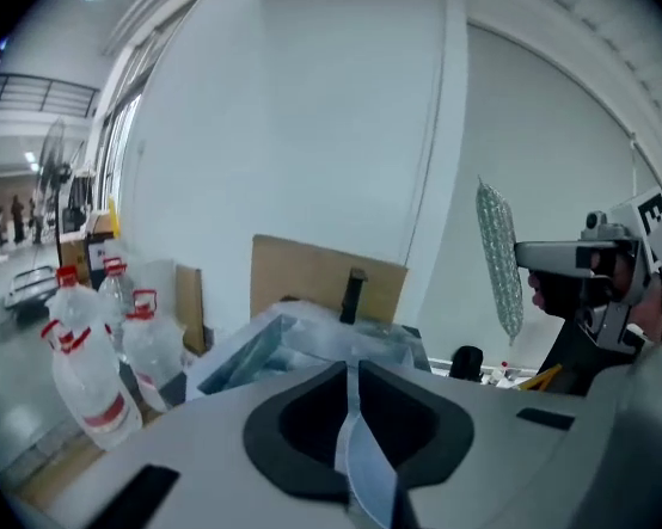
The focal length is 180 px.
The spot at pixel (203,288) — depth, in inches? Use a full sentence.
Along the camera's viewing axis, the spot at pixel (203,288) is 33.7 in out.
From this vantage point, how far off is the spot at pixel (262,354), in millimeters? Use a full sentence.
From the lens, the spot at pixel (262,354) is about 460 mm away.
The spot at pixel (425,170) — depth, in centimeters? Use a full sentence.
The camera is separated from the spot at pixel (425,170) by 53.0 cm.
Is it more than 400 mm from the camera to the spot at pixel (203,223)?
yep
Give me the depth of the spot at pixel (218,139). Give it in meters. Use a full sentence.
The spot at pixel (218,139) appears at a camera distance of 0.713 m.
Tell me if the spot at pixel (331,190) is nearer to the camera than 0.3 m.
nope
